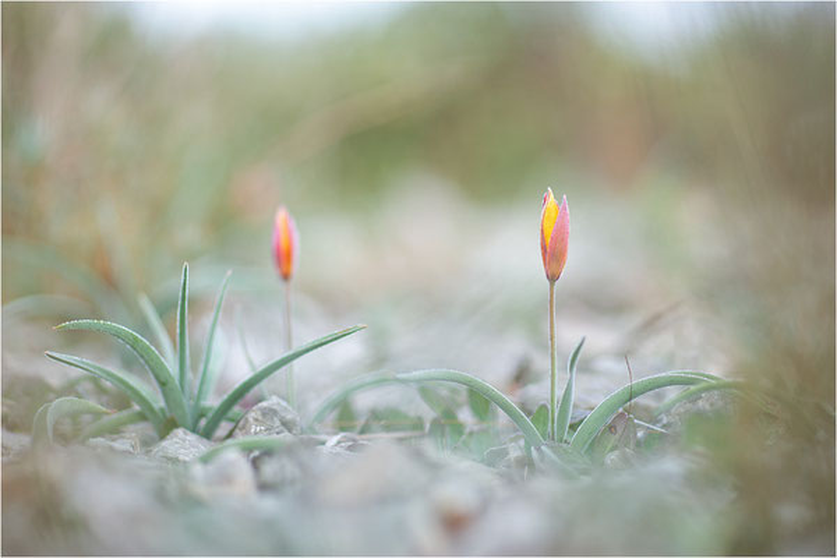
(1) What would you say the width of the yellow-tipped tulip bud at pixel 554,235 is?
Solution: 0.009 meters.
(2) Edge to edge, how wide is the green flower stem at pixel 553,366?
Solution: 0.002 meters.
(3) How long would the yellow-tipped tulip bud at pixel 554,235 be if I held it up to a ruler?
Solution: 0.030 meters.
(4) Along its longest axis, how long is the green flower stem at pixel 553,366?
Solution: 0.053 meters.
